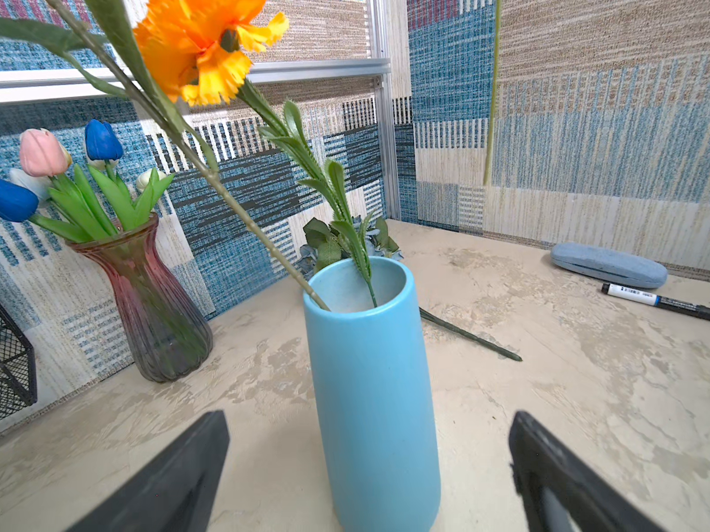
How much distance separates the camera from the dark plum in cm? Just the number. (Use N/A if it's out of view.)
N/A
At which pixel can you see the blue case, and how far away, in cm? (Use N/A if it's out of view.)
(608, 265), 48.2 cm
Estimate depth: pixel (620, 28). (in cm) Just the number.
44.9
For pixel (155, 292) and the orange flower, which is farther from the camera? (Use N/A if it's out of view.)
pixel (155, 292)
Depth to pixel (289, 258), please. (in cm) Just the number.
72.5
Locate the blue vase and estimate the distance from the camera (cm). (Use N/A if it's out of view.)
(373, 391), 17.5 cm
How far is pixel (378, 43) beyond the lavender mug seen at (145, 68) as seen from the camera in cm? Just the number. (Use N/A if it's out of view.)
N/A
